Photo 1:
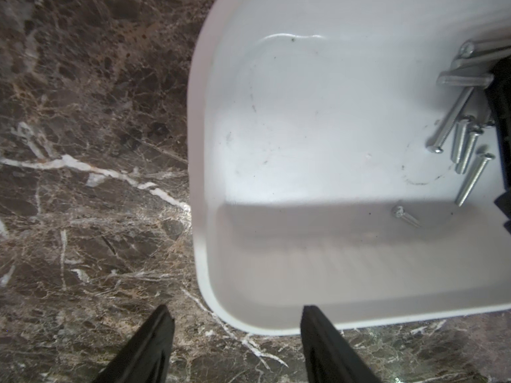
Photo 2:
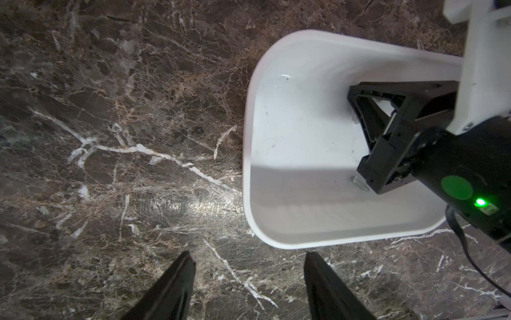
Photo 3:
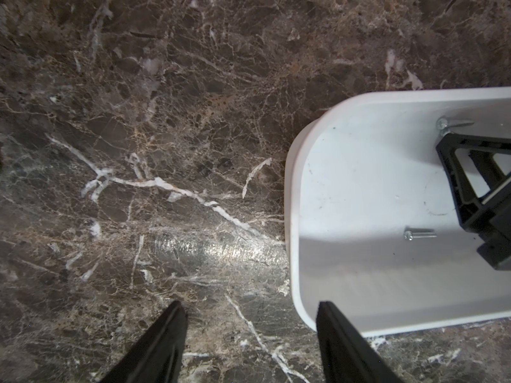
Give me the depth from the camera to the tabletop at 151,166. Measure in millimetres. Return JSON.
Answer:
{"estimate_mm": 175}
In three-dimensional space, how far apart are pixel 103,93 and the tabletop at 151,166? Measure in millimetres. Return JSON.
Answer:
{"estimate_mm": 59}
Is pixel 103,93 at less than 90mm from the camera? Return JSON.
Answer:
{"estimate": false}
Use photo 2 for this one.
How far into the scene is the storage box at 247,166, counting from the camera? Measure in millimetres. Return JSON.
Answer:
{"estimate_mm": 131}
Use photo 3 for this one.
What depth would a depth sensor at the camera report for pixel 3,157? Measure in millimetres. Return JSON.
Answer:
{"estimate_mm": 161}
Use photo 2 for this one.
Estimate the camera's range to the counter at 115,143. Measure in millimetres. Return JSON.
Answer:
{"estimate_mm": 169}
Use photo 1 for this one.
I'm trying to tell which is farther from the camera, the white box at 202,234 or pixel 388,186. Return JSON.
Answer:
{"estimate": "pixel 388,186"}
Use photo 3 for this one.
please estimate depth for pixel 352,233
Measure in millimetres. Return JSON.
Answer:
{"estimate_mm": 208}
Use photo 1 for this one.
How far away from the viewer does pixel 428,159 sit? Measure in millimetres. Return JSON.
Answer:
{"estimate_mm": 172}
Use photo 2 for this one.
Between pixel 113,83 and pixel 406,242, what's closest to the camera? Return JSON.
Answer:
{"estimate": "pixel 113,83"}
